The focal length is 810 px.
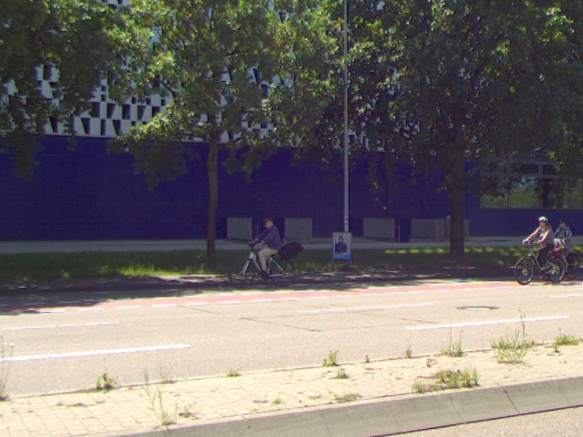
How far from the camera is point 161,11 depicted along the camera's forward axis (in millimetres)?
23532

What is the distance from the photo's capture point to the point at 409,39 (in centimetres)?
2705

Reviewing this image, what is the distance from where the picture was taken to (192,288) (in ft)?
63.6

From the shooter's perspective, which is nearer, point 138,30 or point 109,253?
point 138,30

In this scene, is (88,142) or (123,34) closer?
(123,34)

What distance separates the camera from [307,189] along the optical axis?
4384 cm

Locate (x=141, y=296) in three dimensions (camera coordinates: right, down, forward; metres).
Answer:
(-2.96, 1.51, 16.55)

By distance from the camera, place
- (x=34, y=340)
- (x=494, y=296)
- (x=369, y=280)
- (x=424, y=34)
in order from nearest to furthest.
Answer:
(x=34, y=340), (x=494, y=296), (x=369, y=280), (x=424, y=34)

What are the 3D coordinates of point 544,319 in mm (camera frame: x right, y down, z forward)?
(3514, 1356, 10972)

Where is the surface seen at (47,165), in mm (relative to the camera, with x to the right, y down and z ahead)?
(-11079, -2353, 38143)

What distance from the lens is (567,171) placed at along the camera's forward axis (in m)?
39.9

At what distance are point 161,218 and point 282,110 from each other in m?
12.5

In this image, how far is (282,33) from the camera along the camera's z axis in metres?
24.9

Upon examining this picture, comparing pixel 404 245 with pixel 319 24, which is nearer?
pixel 319 24

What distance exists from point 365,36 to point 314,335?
2274cm

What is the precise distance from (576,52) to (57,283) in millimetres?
21292

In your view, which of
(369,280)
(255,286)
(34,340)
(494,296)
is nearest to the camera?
(34,340)

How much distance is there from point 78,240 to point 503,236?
74.6 ft

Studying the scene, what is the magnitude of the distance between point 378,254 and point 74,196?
1580 cm

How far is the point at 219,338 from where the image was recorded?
9.77m

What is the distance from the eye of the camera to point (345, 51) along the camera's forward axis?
28.9 meters

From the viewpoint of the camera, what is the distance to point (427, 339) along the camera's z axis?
9.19m

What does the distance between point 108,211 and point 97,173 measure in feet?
5.96
